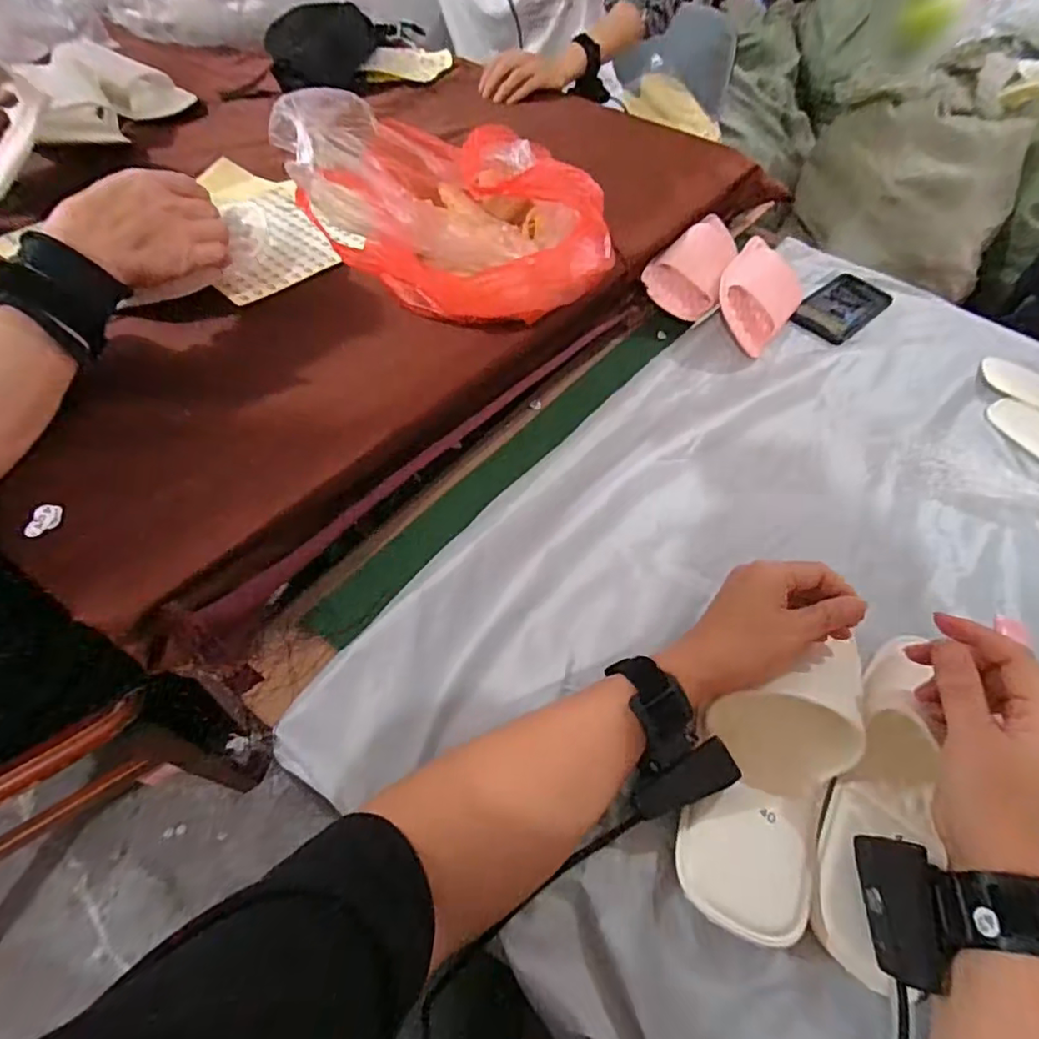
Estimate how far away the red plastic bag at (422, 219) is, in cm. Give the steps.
Edges: (286, 173), (613, 246)
Real span parallel to the image plane ≈ 27.3 cm
Span in pixels = √((613 - 286)² + (246 - 173)²) = 335 px
Focal length ≈ 570 px
Distance = focal length · real span / span in pixels = 570 · 27.3 / 335 = 46.5 cm
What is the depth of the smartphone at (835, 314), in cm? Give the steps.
Edges: (790, 319), (892, 297)
Real span parallel to the image plane ≈ 14.0 cm
Span in pixels = √((892 - 790)² + (319 - 297)²) = 104 px
Distance = focal length · real span / span in pixels = 570 · 14.0 / 104 = 76.7 cm
